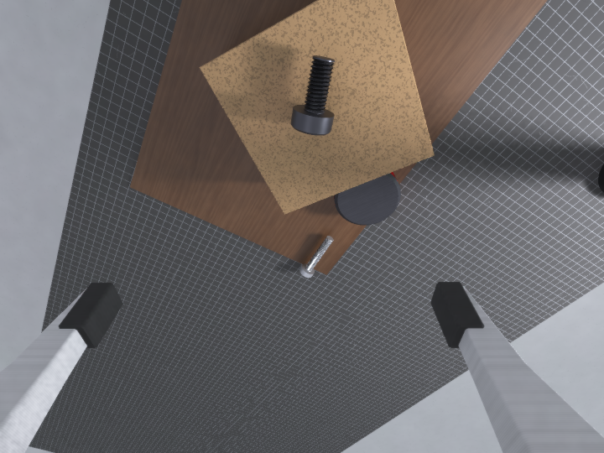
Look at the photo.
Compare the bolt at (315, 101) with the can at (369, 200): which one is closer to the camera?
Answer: the bolt
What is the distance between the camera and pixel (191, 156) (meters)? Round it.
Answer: 0.42m
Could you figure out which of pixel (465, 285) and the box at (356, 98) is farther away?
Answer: pixel (465, 285)
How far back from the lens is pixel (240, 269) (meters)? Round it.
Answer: 0.53m
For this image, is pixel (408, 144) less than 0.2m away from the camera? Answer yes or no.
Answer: no
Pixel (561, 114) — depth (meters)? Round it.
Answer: 0.38m
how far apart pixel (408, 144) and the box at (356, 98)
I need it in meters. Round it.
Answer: 0.07m
